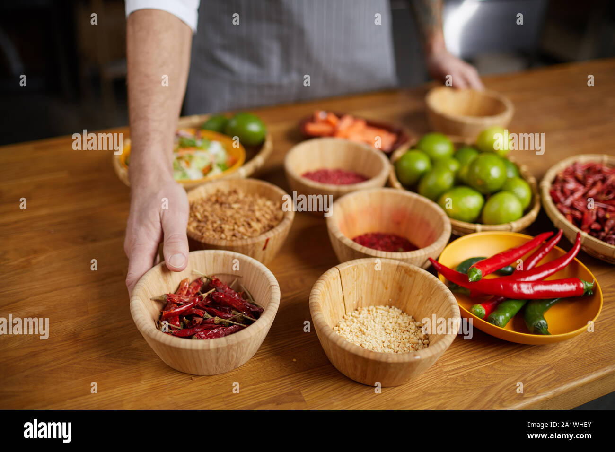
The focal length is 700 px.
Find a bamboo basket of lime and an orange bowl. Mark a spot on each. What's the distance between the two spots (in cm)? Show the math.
Bamboo basket of lime: at (469, 181), depth ≈ 80.0 cm
Orange bowl: at (516, 328), depth ≈ 67.8 cm
Difference across the image ≈ 15.2 cm
Depth difference = 80.0 - 67.8 = 12.2 cm
Straight-line distance = √(difference across the image² + depth difference²) = √(15.2² + 12.2²) = 19.5 cm
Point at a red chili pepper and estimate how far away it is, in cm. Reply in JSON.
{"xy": [519, 286], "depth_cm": 67.5}
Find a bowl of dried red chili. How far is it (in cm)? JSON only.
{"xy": [219, 335], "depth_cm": 62.5}
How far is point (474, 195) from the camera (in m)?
0.78
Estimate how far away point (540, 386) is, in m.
0.62
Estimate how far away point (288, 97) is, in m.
1.08
